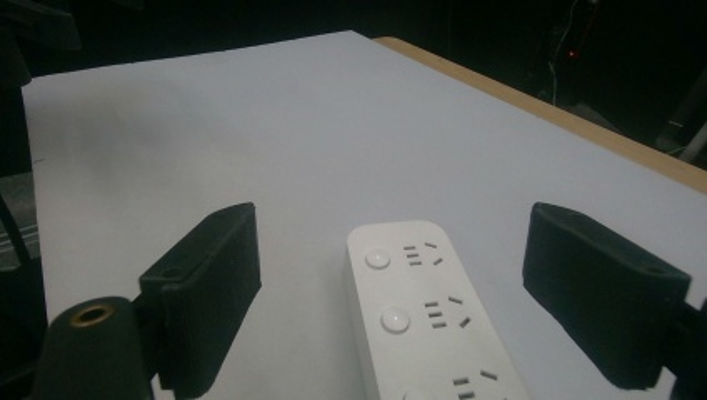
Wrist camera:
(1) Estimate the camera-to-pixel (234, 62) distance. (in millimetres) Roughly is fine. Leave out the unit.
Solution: 534
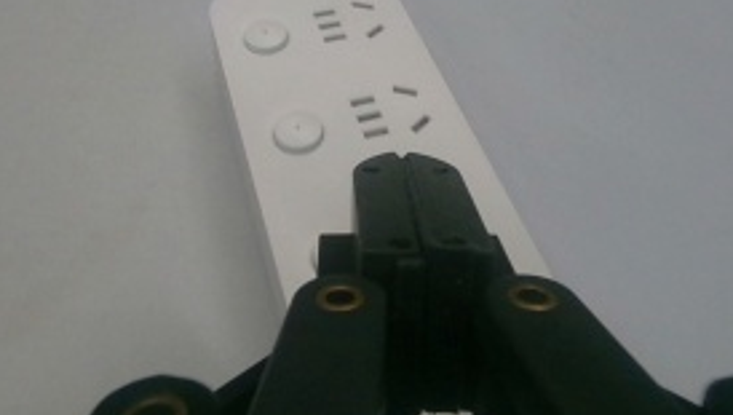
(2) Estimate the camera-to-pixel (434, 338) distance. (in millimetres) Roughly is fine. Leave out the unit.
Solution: 76
